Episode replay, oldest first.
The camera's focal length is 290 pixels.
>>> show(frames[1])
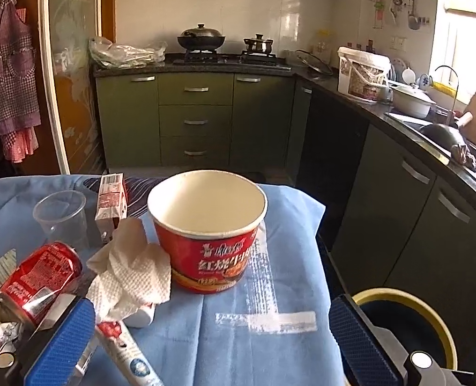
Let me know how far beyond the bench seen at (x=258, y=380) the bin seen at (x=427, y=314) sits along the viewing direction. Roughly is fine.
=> 13 cm.
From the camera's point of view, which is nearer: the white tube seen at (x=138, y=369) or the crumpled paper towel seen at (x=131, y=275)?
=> The white tube.
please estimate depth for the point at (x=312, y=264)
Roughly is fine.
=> 37 cm.
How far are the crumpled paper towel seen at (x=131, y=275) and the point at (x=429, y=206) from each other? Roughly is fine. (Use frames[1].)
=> 76 cm.
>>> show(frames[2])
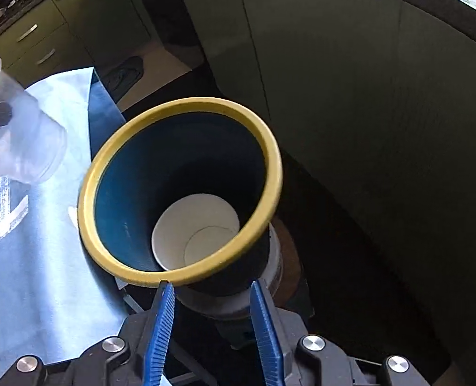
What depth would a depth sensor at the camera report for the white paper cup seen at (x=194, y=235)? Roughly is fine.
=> 41 cm.
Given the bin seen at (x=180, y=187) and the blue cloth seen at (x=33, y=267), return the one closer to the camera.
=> The blue cloth.
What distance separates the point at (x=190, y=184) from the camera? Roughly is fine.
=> 43 cm.
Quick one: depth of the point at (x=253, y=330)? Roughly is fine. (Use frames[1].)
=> 29 cm.
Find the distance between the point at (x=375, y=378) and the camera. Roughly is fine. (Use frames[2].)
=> 7 cm.
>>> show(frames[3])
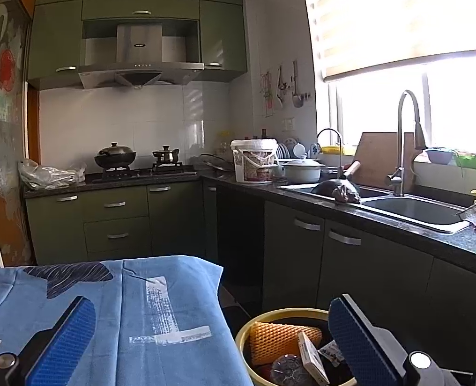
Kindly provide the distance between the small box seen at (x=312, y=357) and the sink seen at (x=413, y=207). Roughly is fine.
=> 86 cm.
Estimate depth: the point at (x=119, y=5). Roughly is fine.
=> 176 cm.
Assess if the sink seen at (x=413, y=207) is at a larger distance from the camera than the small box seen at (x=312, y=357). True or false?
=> True.
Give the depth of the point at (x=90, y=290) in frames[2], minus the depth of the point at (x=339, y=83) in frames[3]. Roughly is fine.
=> -138 cm.
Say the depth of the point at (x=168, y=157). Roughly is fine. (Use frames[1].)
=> 191 cm.
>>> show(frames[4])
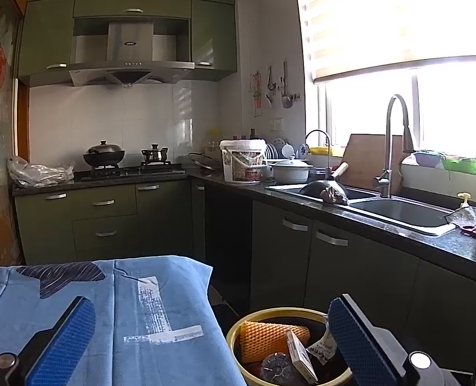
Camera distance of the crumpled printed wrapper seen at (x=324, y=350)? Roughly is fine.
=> 44 cm.
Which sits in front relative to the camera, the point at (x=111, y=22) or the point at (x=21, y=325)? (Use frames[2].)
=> The point at (x=21, y=325).
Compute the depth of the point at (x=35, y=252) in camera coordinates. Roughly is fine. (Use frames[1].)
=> 28 cm.
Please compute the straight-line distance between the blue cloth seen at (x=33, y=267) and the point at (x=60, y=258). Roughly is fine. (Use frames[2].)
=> 3 cm.
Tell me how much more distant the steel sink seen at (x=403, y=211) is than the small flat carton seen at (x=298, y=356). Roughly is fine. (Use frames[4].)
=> 62 cm.
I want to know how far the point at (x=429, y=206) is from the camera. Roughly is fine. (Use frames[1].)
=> 68 cm.
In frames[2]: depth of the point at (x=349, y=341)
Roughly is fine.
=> 67 cm.
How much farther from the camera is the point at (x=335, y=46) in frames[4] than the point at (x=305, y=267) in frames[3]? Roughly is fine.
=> 51 cm.
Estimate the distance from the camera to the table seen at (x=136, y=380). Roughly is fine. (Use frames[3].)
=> 27 cm.
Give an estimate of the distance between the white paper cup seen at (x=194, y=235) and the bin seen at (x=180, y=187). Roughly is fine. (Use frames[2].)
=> 8 cm.
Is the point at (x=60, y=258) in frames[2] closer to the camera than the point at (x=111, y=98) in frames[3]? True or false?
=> True.
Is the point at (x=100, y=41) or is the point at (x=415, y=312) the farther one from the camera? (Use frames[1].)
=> The point at (x=100, y=41).
